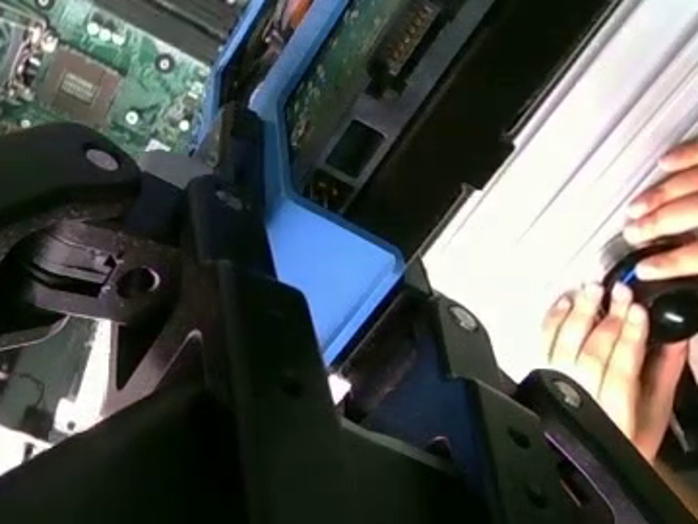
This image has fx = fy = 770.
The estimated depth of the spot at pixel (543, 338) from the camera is 55.8 centimeters.
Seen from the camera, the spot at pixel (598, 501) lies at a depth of 11.6 centimeters.
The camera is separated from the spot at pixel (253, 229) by 11.3 centimeters.
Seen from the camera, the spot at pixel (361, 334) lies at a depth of 13.9 centimeters.
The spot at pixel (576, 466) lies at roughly 12.0 centimeters from the camera.
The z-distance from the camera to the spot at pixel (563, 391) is 12.9 centimeters.
